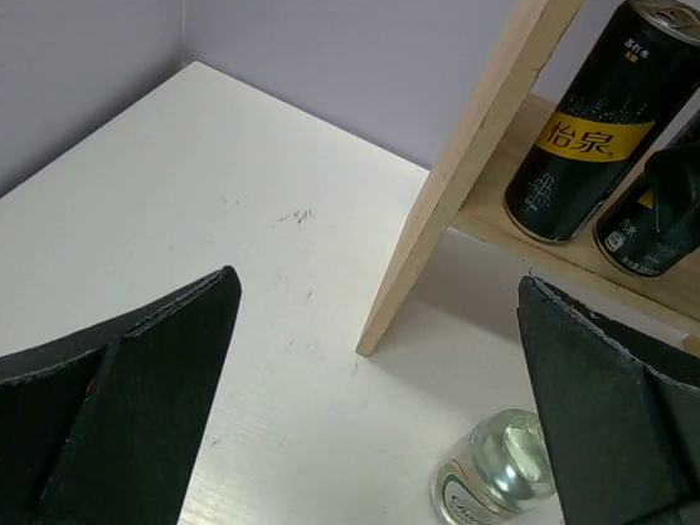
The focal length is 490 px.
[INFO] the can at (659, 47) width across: 5.1 cm.
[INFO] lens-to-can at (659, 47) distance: 22.5 cm.
